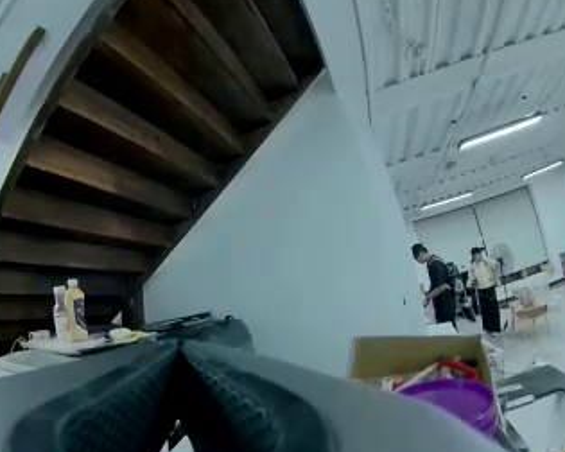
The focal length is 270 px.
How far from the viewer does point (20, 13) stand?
571 mm

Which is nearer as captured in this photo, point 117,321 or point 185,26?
point 185,26

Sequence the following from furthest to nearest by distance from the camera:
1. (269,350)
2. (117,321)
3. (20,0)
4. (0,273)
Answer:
(117,321) > (269,350) > (0,273) > (20,0)

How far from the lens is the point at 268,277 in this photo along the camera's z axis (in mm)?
1699

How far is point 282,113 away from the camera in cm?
175.7

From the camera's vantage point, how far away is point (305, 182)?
68.47 inches

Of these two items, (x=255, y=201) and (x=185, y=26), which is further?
(x=255, y=201)

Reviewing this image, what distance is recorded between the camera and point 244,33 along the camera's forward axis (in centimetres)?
119.7

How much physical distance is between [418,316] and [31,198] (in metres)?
2.481

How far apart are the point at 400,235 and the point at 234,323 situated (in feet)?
4.488

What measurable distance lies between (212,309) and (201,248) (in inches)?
16.73

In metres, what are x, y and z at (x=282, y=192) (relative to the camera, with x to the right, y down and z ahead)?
(0.004, -0.209, 1.756)

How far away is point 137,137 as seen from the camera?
1069 mm

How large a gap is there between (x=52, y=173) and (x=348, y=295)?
1.624m

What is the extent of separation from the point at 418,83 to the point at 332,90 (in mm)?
1071

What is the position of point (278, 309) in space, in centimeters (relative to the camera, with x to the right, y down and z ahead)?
(-0.8, 50.4, 165.7)

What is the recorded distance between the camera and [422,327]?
1971 millimetres

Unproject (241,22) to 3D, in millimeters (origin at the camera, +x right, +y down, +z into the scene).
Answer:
(-136, -983, 1128)

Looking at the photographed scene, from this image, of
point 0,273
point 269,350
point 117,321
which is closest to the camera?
point 0,273

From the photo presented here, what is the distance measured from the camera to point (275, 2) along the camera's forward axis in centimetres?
123.5

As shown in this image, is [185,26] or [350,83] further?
[350,83]

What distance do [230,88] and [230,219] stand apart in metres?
0.837

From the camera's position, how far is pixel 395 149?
3710mm
